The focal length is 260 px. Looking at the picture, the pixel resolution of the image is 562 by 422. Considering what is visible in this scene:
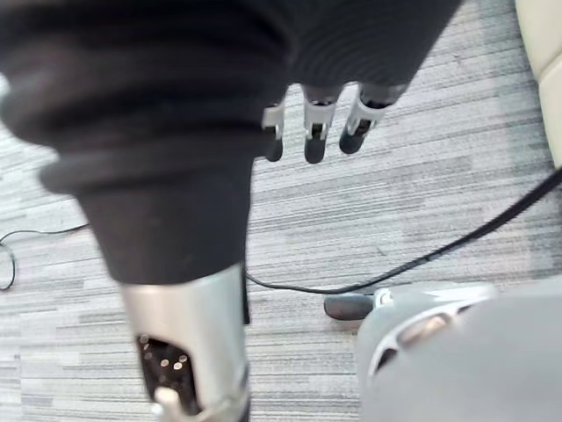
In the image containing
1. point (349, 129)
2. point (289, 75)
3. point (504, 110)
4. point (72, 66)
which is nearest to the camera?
point (72, 66)

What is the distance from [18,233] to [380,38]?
119.6cm

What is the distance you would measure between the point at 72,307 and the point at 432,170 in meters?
1.02

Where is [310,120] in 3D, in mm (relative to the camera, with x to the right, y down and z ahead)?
(22, -61, 163)

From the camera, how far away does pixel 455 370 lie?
7.03 inches

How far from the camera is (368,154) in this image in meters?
0.61

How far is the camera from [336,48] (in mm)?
73

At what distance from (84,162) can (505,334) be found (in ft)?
0.82

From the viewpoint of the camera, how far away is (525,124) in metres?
0.55

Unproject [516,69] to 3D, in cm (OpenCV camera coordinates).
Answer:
(52.7, -32.9, 56.3)

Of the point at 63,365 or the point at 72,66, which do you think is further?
the point at 63,365

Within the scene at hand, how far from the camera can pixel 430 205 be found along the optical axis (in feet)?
1.86

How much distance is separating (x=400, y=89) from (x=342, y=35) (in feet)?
0.17

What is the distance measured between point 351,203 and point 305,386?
0.41 m

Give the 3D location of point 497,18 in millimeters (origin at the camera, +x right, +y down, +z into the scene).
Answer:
(508, -460, 585)

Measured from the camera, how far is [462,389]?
0.562 ft

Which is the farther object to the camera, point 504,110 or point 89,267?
point 89,267

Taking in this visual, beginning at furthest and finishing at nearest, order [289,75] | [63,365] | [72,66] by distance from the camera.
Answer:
[63,365] → [289,75] → [72,66]

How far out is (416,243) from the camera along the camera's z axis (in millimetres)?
563

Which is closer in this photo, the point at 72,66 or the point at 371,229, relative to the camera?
the point at 72,66

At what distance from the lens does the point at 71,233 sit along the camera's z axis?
0.81 m

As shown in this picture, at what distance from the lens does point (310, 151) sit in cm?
20.8

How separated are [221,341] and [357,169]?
0.60 meters
